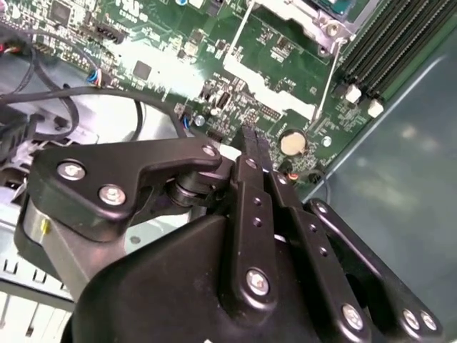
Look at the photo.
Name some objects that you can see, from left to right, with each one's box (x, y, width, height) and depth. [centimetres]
black cable: [0, 86, 187, 52]; 19.8 cm
black cable: [0, 18, 99, 51]; 18.3 cm
green circuit board: [4, 0, 370, 173]; 19.0 cm
black cable: [6, 49, 30, 45]; 18.9 cm
black cable: [32, 57, 48, 84]; 19.8 cm
black cable: [129, 100, 15, 41]; 23.0 cm
black cable: [300, 169, 31, 35]; 22.6 cm
black memory slot: [341, 0, 58, 73]; 18.0 cm
black memory slot: [355, 0, 75, 85]; 17.3 cm
black memory slot: [364, 0, 89, 93]; 18.3 cm
black memory slot: [372, 0, 85, 94]; 17.4 cm

